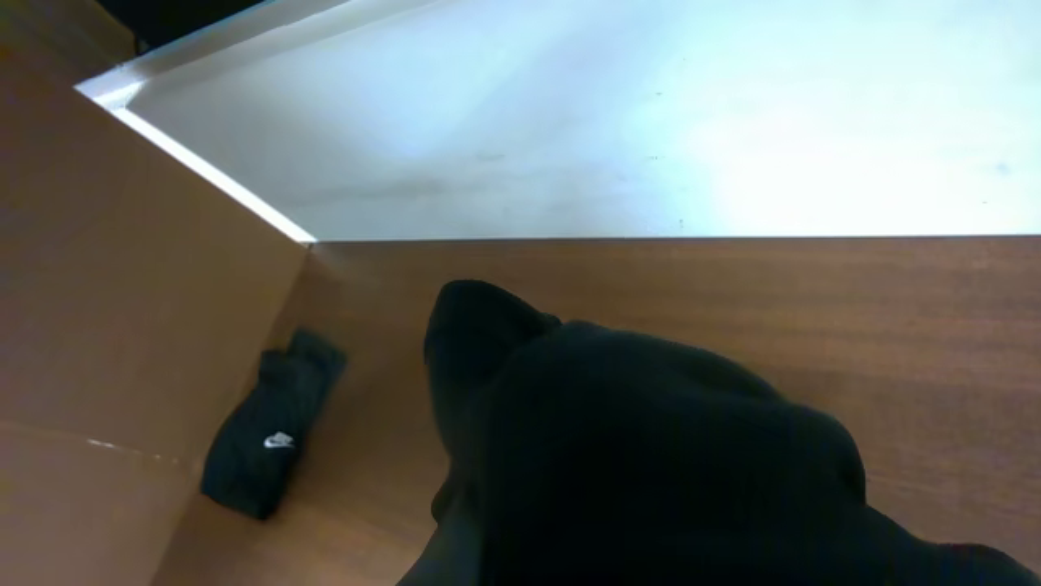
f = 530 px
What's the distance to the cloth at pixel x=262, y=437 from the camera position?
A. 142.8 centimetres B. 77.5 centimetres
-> B
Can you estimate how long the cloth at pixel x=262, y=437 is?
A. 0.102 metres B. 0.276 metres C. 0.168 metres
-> B
